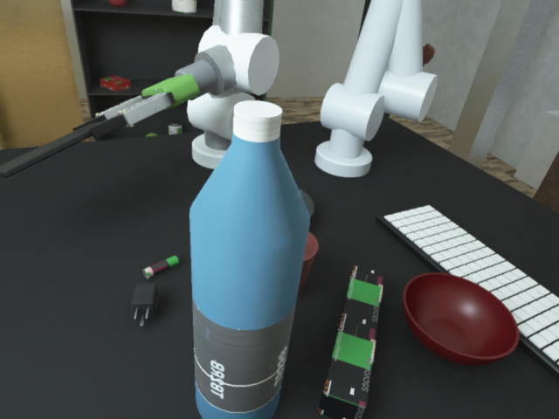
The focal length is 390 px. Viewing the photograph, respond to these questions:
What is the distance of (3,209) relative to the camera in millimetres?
634

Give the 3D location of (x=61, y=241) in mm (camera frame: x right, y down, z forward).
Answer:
(-326, 48, 585)

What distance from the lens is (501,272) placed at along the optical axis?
1.969ft

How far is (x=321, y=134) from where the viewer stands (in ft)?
3.386

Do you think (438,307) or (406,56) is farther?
(406,56)

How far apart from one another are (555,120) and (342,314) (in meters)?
2.537

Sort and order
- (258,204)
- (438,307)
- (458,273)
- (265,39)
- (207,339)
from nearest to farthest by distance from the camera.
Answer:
(258,204) → (207,339) → (438,307) → (458,273) → (265,39)

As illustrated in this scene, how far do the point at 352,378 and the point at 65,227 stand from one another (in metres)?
0.484

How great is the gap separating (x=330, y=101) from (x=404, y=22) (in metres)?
0.200

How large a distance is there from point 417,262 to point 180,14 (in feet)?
4.206

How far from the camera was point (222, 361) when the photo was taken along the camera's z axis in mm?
318

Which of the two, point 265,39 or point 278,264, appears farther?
point 265,39

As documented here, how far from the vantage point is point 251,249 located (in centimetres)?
25.1

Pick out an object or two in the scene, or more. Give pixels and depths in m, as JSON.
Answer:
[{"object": "battery", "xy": [161, 266], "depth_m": 0.544}, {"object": "keyboard", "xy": [485, 270], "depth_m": 0.603}, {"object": "bowl", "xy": [458, 319], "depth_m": 0.526}, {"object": "box", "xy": [354, 348], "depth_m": 0.431}]

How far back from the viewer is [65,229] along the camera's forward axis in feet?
2.001

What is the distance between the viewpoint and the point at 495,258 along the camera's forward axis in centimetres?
62.8

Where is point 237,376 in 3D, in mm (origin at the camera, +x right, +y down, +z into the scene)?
(-35, 140, 326)

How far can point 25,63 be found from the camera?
6.878 ft
